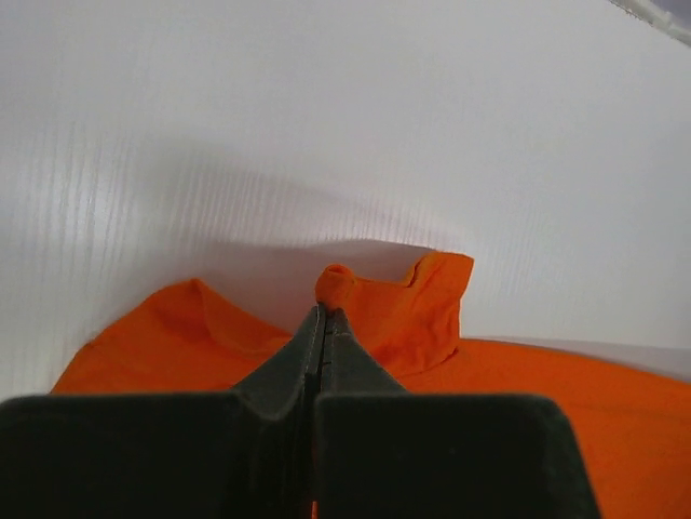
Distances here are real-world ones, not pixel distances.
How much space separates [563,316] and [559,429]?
1.063 ft

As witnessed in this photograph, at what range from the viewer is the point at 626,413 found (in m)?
0.36

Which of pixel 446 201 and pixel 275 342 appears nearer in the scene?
pixel 275 342

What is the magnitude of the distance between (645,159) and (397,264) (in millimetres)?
235

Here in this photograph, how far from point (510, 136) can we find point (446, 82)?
0.06m

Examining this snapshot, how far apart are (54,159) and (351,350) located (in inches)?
6.67

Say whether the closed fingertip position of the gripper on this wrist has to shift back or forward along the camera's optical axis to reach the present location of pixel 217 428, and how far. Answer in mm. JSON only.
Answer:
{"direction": "back", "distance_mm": 115}

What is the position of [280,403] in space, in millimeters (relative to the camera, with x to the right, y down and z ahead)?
(-11, 23, 70)

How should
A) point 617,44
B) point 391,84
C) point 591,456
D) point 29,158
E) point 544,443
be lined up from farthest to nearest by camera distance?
point 591,456
point 617,44
point 391,84
point 29,158
point 544,443

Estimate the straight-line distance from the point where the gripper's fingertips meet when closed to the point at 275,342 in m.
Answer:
0.08

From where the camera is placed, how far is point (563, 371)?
0.32m

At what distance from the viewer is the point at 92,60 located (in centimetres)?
18.6

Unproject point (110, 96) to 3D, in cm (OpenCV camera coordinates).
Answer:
(-10.8, -7.6, 19.1)

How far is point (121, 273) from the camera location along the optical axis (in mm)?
202

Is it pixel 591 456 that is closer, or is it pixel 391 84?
pixel 391 84

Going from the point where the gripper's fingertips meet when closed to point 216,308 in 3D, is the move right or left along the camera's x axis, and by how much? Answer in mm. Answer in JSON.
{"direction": "left", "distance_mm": 59}

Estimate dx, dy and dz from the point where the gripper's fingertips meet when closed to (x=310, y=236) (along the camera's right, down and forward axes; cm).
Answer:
(-1.5, -3.4, 8.6)

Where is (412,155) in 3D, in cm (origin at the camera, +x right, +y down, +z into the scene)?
(3.9, -6.6, 25.3)

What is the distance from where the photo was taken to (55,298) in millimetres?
192

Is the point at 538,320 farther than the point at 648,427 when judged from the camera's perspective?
No

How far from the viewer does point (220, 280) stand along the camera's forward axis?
0.22 meters

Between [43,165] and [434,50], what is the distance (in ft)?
0.70

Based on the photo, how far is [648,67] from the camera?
12.67 inches

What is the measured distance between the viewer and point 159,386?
20.1 cm

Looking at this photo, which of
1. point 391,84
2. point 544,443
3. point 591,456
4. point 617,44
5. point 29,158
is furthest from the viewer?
point 591,456

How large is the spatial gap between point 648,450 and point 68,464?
49.0 centimetres

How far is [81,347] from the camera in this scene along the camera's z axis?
7.83 inches
